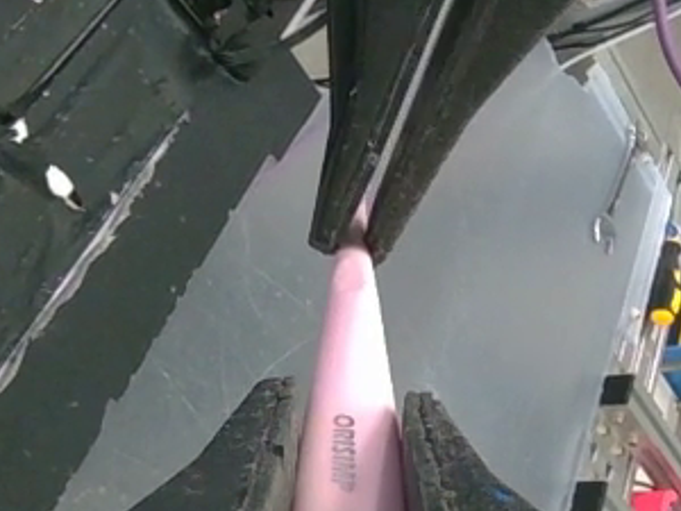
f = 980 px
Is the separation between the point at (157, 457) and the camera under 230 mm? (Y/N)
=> N
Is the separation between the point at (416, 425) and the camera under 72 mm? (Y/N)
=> N
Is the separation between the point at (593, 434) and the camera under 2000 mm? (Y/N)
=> Y
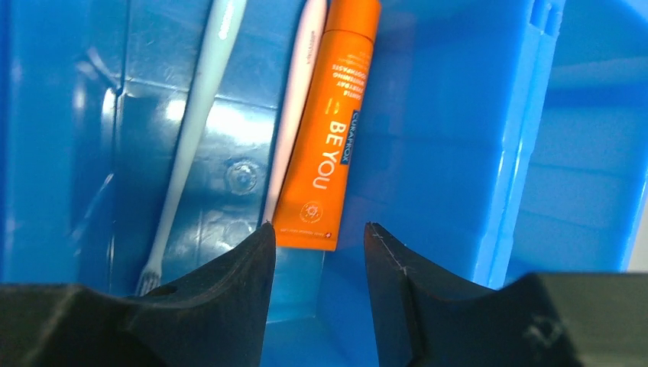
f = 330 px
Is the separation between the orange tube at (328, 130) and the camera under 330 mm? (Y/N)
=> Y
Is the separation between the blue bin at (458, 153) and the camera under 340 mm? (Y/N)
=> Y
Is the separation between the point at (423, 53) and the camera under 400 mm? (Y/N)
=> Y
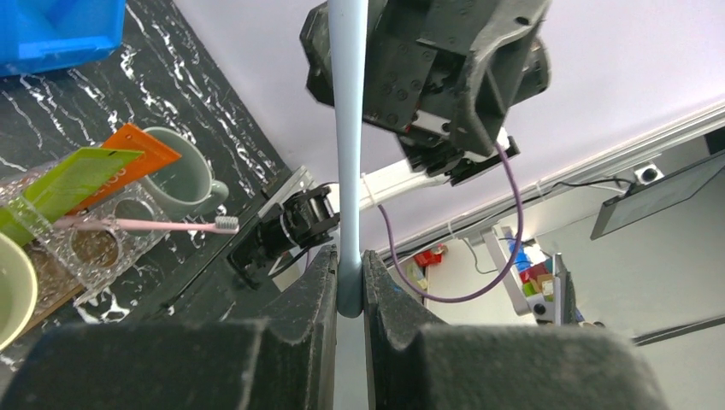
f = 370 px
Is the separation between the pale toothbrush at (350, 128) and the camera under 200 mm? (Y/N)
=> Y
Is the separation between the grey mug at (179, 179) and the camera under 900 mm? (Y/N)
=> Y
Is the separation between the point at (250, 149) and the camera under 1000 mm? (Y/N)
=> Y
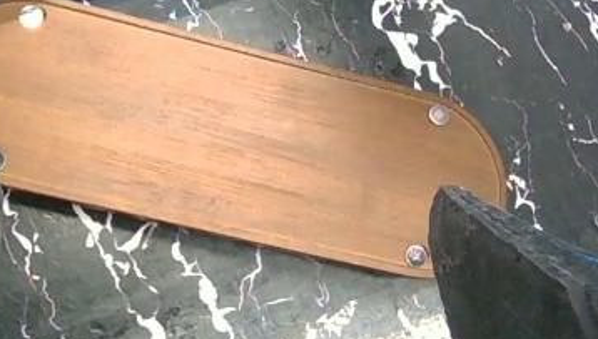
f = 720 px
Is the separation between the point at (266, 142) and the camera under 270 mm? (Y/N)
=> N
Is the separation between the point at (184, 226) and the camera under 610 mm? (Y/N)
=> Y
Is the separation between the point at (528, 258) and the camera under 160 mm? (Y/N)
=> Y
